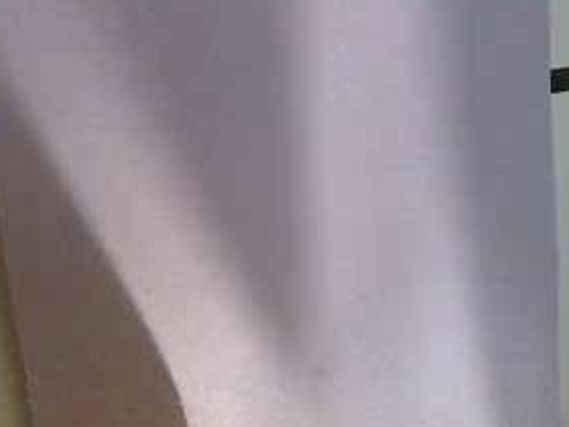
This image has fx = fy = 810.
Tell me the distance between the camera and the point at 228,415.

3.8 inches

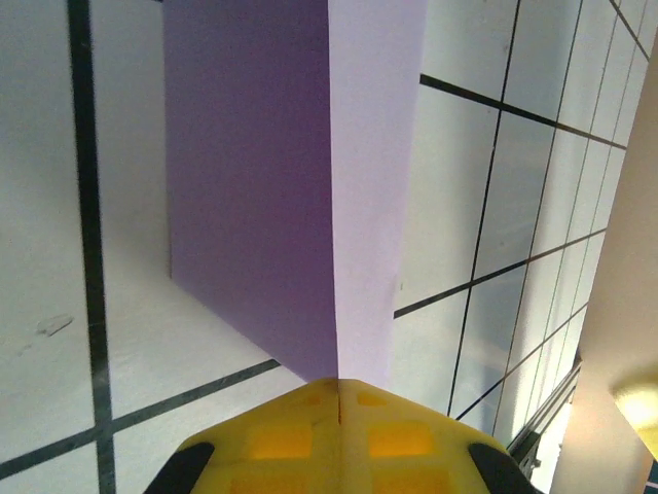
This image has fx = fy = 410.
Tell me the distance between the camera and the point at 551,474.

25.7 inches

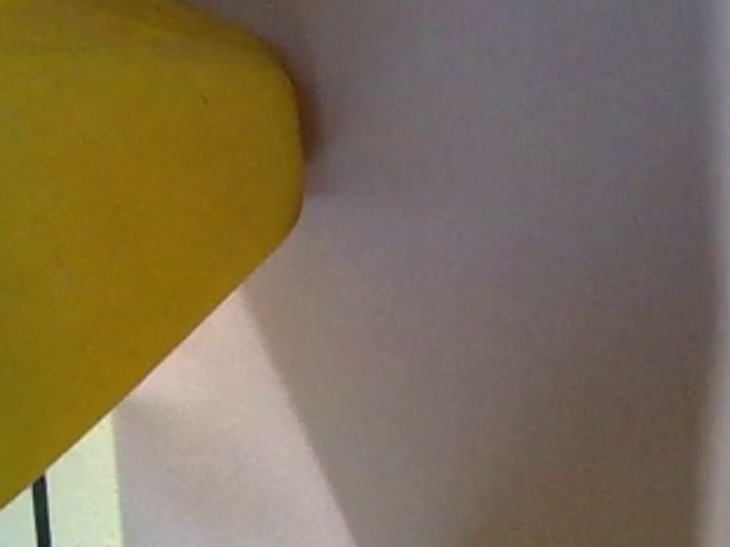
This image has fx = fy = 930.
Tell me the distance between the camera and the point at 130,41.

2.6 inches

